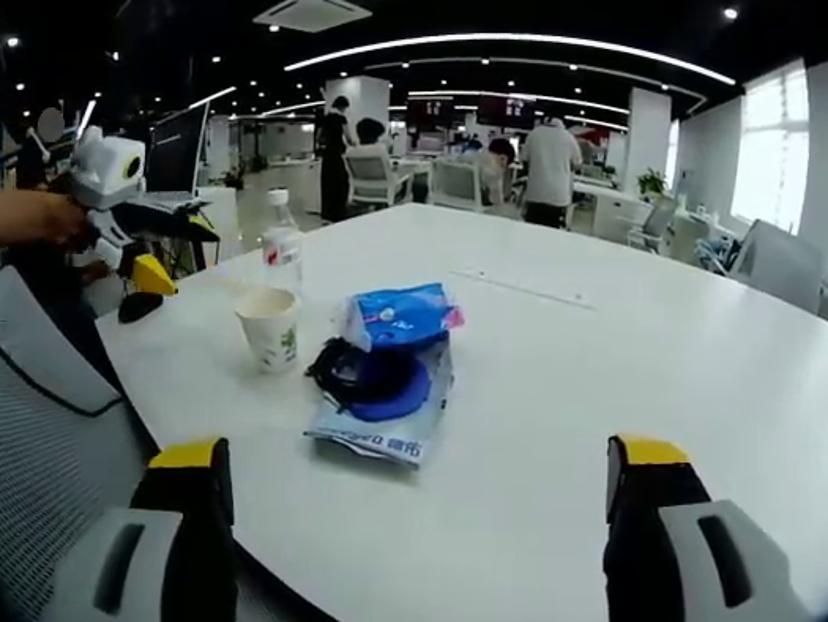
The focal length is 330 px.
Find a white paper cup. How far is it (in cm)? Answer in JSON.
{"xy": [272, 343], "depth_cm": 33.4}
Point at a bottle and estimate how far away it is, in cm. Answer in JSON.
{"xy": [281, 237], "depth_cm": 47.0}
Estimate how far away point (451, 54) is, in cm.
447.7
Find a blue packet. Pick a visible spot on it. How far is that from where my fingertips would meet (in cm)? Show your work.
Where the fingertips would meet: pixel (444, 435), depth ≈ 12.8 cm
Blue packet: pixel (412, 316), depth ≈ 36.7 cm
Ahead = object depth - fingertip depth = 36.7 - 12.8 = 23.9 cm
Right of the fingertips ≈ -1.6 cm
Down from the fingertips ≈ -3.6 cm
Distance = √(ahead² + right² + down²) = √(23.9² + (-1.6)² + (-3.6)²) = 24.2 cm
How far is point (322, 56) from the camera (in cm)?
423.9
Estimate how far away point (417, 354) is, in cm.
38.0
